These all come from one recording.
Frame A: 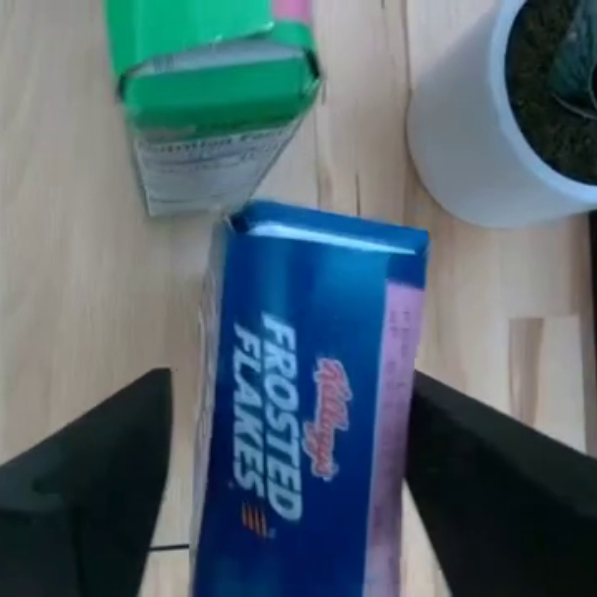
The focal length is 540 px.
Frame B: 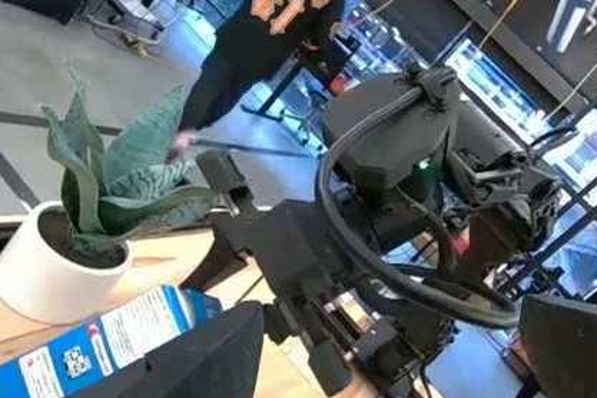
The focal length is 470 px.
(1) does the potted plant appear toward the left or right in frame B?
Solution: left
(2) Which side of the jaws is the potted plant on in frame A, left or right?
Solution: right
